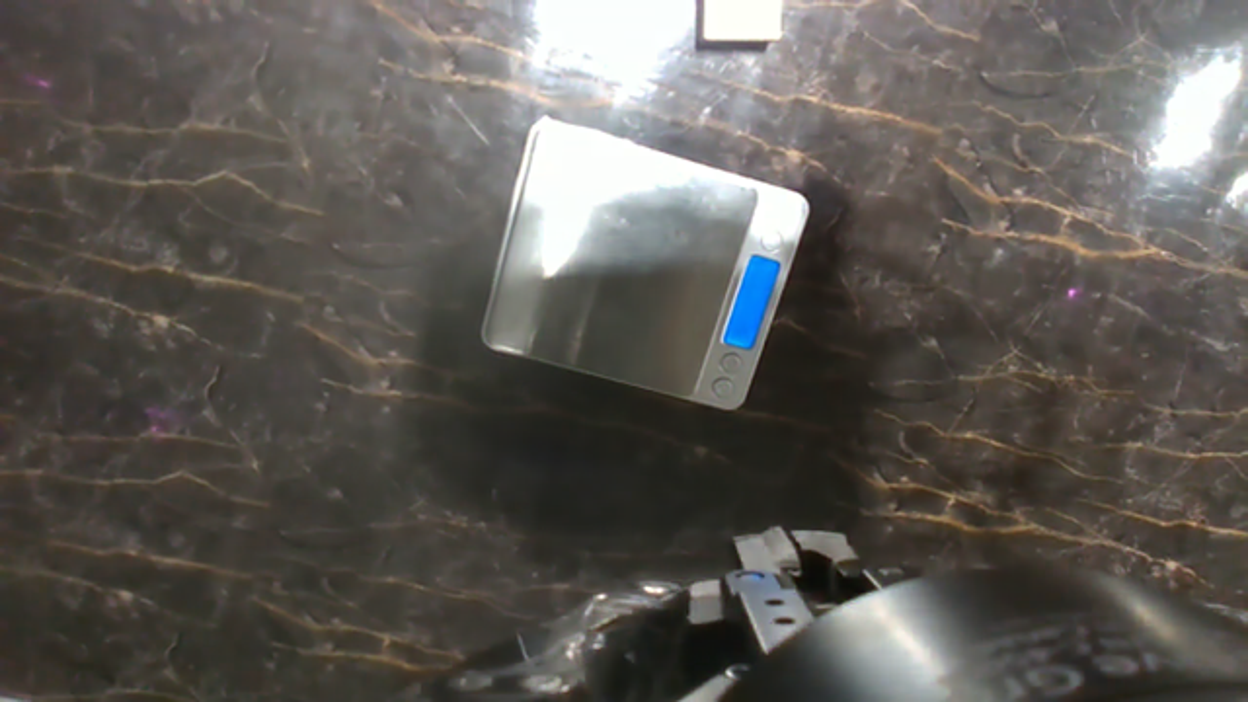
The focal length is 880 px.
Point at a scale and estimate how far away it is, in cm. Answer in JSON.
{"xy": [644, 262], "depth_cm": 39.9}
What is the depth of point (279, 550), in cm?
43.9
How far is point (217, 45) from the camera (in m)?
0.370
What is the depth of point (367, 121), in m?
0.382
